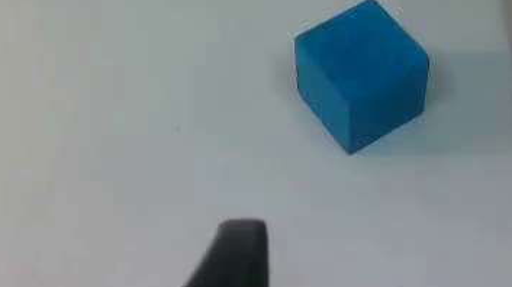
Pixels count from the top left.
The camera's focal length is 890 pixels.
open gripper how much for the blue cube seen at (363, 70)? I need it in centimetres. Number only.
6.6
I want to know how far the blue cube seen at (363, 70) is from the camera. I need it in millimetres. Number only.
432
